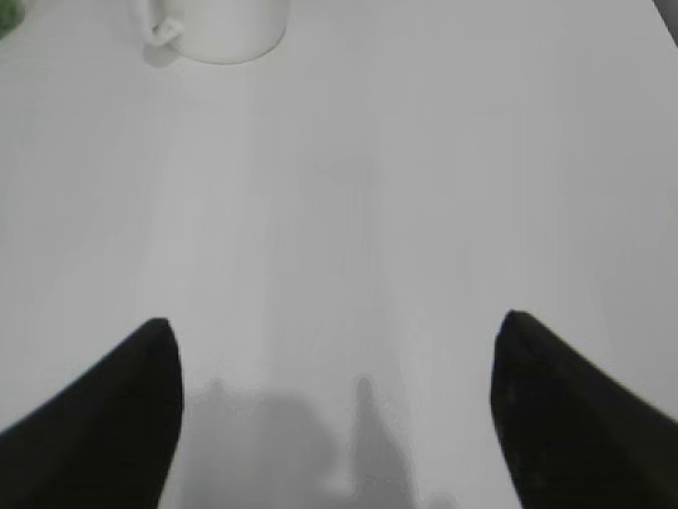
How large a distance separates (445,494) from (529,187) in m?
0.180

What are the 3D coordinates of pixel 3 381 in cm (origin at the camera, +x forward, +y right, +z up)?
(27.3, -14.5, -5.5)

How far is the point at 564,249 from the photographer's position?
0.333 metres

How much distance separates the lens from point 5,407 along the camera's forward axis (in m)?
0.267

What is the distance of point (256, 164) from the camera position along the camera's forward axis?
0.350 m

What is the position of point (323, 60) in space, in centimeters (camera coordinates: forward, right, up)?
(40.2, -1.0, 12.7)

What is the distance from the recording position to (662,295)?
12.67 inches

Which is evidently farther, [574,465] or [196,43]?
[196,43]

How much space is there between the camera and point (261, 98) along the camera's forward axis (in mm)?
379

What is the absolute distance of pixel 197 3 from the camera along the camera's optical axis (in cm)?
36.1

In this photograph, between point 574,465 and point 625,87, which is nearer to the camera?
point 574,465

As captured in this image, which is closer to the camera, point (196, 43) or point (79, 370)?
point (79, 370)

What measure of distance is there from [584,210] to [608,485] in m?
0.297

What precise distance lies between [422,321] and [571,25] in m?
0.273

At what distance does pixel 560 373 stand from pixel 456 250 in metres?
0.236

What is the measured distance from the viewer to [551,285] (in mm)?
320

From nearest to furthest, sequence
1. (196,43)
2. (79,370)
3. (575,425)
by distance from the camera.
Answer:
(575,425) < (79,370) < (196,43)

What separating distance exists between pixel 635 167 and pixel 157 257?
28.1cm

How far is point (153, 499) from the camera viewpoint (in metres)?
0.106

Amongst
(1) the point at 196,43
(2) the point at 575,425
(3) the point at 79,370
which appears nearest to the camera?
(2) the point at 575,425

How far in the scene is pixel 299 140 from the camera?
1.188 feet

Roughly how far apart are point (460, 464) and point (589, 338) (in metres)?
0.094

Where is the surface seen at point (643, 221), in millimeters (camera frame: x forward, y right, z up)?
(348, 172, 19)
